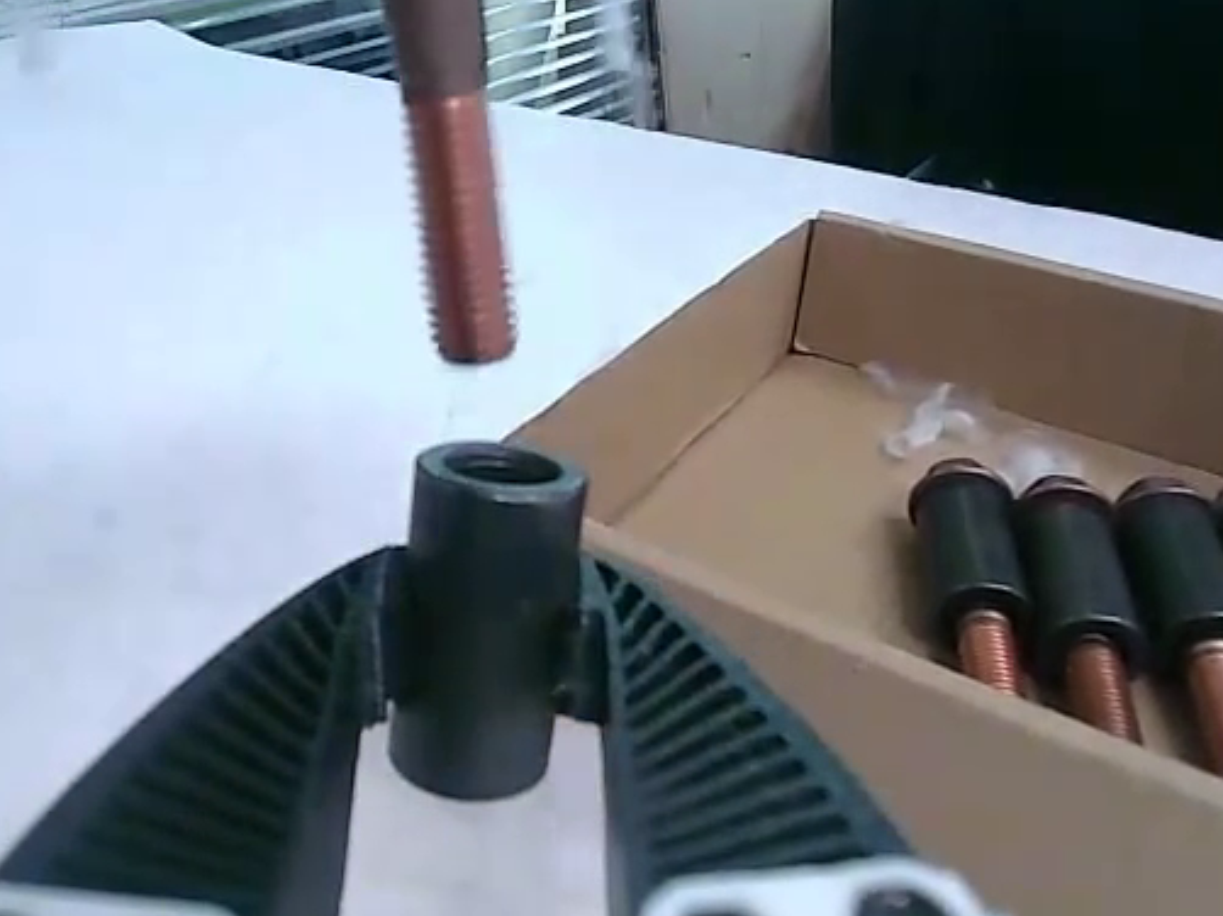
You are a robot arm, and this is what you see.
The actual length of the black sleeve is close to 4.0 cm.
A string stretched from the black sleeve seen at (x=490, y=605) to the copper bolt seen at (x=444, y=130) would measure 4.9 cm.
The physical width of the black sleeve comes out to 2.0 cm.
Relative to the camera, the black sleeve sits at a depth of 11.6 cm.
